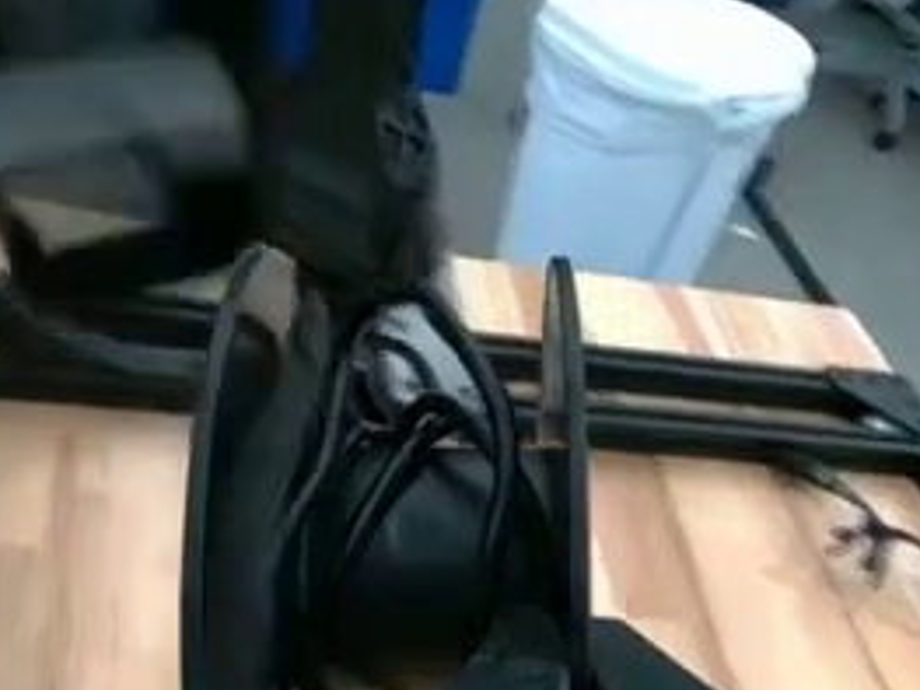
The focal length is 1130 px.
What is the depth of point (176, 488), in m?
0.53
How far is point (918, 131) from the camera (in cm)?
350.7
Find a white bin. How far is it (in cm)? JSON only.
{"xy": [673, 71], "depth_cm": 162.3}
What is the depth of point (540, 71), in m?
1.72
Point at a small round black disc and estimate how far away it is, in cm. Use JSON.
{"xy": [253, 411], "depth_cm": 11.8}
